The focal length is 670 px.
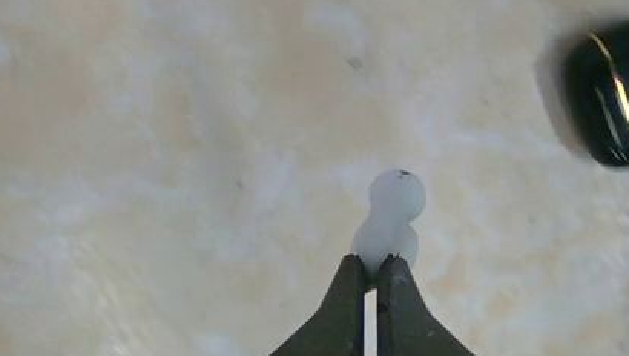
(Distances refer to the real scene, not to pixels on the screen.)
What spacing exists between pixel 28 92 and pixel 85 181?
3.8 centimetres

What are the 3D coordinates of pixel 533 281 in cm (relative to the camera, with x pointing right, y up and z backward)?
(9.0, -4.2, -26.4)

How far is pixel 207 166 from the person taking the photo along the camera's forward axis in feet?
0.846

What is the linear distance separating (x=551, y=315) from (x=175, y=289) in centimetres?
15.3

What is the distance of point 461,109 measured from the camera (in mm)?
254

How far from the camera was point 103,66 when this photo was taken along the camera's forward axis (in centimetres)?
25.3

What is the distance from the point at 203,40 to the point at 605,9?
0.504 ft

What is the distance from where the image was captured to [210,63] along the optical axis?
25.2 centimetres

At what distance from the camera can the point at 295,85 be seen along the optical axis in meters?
0.253

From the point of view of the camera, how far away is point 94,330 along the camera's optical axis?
0.880 ft

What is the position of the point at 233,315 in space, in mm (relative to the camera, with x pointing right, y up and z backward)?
(-32, -55, -267)

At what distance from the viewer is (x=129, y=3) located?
0.817ft

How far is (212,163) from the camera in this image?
0.258 metres

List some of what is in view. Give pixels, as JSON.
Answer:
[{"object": "small white earbud", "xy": [393, 212]}]

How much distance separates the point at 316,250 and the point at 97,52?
0.362 feet
